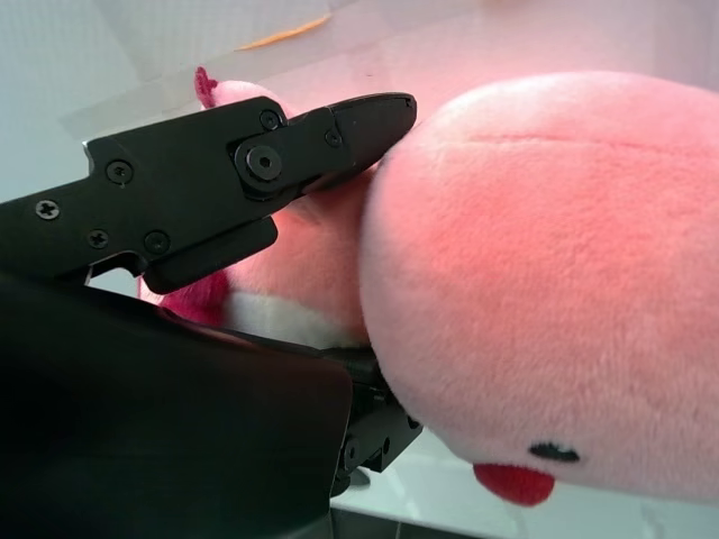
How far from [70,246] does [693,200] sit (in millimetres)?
99

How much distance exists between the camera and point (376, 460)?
0.113m

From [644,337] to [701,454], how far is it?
21mm

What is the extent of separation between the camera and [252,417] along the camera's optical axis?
2.69 inches

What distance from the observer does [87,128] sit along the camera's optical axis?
204mm

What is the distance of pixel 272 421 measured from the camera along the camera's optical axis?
7.1 centimetres

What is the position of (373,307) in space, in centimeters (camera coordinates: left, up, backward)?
(-0.2, -0.7, -9.4)

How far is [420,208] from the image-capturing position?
3.47 inches

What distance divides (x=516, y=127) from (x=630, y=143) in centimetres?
2.0

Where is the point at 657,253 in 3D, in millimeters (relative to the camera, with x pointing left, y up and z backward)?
(-49, 3, -72)

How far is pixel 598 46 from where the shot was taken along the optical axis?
12.5 cm

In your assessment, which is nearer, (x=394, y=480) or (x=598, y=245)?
(x=598, y=245)

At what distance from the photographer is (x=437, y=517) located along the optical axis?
0.393 m

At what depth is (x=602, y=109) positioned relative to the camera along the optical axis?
0.082 m

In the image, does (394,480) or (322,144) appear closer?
(322,144)

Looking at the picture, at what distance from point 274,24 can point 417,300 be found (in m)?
0.117
